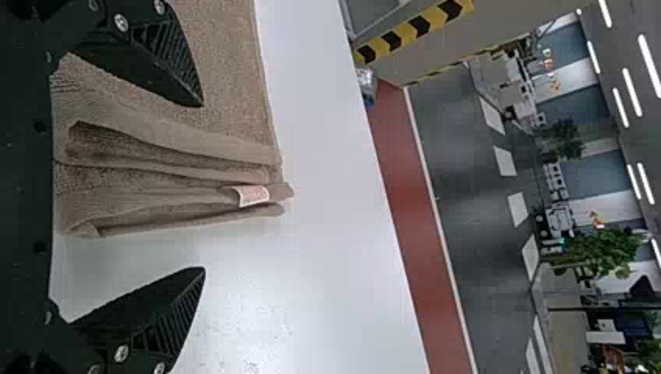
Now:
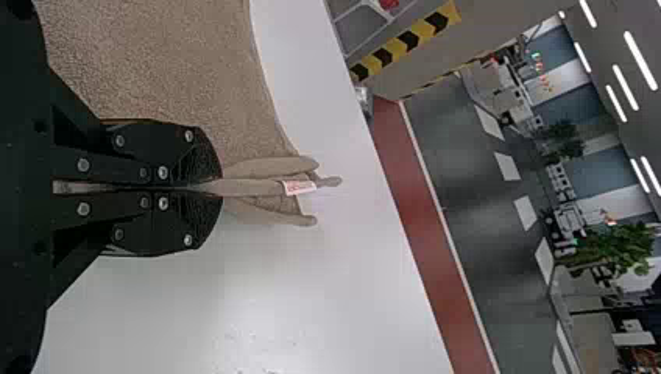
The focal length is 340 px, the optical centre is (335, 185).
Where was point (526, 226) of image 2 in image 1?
[516, 222]
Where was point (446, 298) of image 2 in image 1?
[431, 286]
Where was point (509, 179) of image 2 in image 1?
[505, 175]
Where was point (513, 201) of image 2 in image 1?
[507, 197]
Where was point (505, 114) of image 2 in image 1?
[509, 109]
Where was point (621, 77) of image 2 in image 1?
[629, 81]
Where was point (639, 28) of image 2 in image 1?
[653, 33]
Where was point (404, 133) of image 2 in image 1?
[406, 120]
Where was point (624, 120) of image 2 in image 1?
[626, 125]
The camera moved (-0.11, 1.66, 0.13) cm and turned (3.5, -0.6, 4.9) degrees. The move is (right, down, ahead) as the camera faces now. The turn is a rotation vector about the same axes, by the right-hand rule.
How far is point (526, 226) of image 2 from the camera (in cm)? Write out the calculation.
In image 1: (516, 222)
Lens distortion: small
With the camera's turn undone = (516, 222) rotated by (-3.5, 0.6, -4.9) degrees = (525, 227)
Disparity in x = 525 - 526 = -1 px, too small to triangulate
Depth by eye ≈ 571.4 cm
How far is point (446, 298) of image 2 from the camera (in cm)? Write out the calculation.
In image 1: (431, 286)
Lens distortion: small
With the camera's turn undone = (431, 286) rotated by (-3.5, 0.6, -4.9) degrees = (446, 300)
Disparity in y = 300 - 298 = 2 px, too small to triangulate
Depth by eye ≈ 244.4 cm
